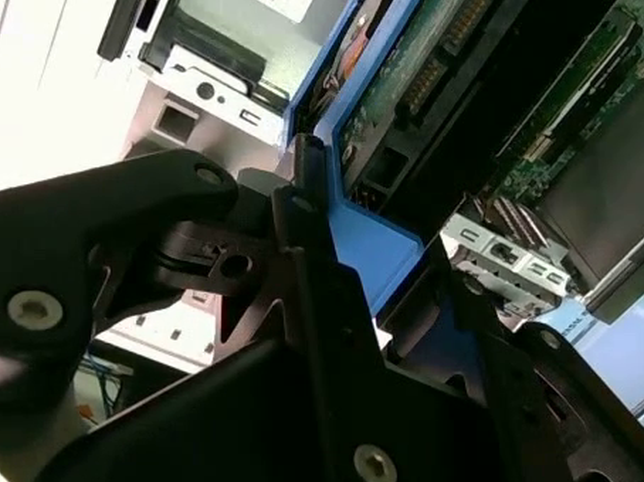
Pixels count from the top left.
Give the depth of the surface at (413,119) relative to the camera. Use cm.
13.3 centimetres
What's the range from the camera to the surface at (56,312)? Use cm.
6.9 centimetres
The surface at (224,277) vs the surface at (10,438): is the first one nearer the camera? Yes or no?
No
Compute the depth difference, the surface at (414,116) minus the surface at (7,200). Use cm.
5.3 centimetres
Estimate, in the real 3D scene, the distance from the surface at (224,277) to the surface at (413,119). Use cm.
5.9 centimetres
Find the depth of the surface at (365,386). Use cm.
7.7 centimetres
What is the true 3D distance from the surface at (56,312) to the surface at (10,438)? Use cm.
1.5 centimetres
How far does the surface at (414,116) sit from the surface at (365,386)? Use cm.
7.6 centimetres
